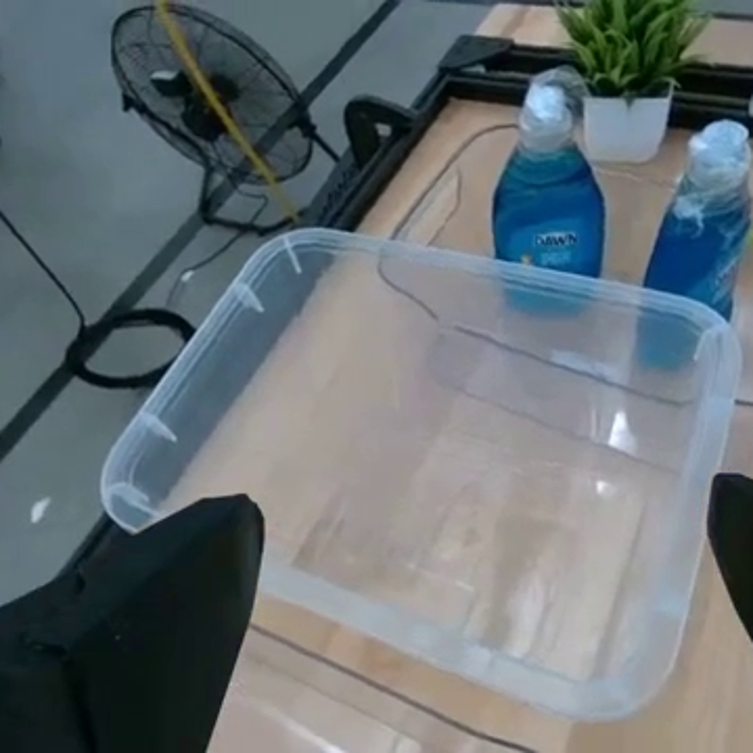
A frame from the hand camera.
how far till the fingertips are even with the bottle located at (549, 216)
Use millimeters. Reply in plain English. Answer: Counting only the direction the gripper points, the bottle located at (549, 216) is ahead of the jaw tips by 346 millimeters.
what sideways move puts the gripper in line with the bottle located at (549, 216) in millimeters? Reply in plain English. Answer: The side offset from the fingertips to the bottle located at (549, 216) works out to 72 millimeters to the right.
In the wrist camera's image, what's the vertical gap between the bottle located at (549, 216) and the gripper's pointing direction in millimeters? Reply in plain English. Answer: From the hand camera's perspective, the bottle located at (549, 216) is offset from the gripper centerline by 8 millimeters up.
